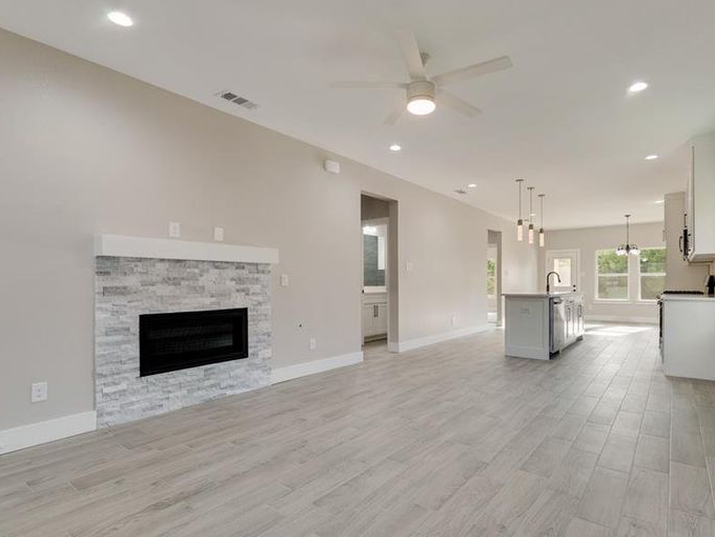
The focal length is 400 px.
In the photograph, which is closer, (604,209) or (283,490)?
(283,490)

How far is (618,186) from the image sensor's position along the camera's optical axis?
652 cm

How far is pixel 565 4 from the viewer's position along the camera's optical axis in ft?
7.59

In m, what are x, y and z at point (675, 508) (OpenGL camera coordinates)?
(1.57, -1.18, -1.82)

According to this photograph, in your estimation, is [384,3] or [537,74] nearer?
[384,3]

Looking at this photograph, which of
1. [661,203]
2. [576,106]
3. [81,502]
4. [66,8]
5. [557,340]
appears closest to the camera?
[81,502]

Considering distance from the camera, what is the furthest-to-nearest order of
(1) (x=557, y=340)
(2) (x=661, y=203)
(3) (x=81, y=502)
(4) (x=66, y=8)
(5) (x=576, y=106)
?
(2) (x=661, y=203) > (1) (x=557, y=340) > (5) (x=576, y=106) > (4) (x=66, y=8) > (3) (x=81, y=502)

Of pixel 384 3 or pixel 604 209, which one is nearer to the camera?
pixel 384 3

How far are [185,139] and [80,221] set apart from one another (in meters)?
1.15

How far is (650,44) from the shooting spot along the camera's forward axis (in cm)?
263

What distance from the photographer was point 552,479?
85.2 inches

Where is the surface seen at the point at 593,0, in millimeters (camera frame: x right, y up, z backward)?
(1400, 1578, -2260)

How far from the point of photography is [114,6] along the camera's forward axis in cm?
263

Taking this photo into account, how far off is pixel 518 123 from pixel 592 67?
110 centimetres

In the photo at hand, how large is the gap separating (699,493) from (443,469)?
1.35 m

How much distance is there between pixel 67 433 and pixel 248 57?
3040mm

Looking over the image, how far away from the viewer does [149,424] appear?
11.0ft

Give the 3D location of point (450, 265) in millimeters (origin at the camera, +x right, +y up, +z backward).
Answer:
(1845, 47, -7676)

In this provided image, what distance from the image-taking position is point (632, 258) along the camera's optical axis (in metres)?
10.3

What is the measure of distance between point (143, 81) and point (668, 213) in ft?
26.3

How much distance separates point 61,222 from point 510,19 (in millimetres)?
3412

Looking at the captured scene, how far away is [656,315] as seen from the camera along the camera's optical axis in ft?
32.3

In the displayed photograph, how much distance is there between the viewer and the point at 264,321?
439 centimetres
